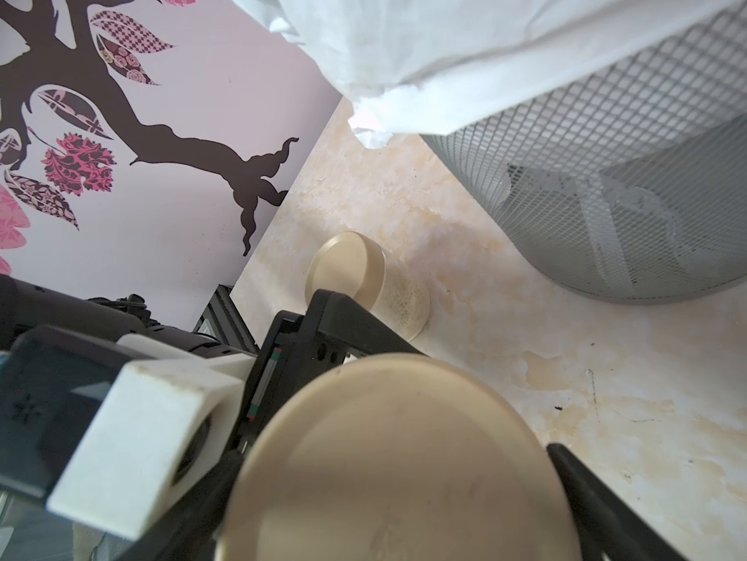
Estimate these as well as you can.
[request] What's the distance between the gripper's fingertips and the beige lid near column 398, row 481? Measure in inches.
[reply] Approx. 0.5 in.
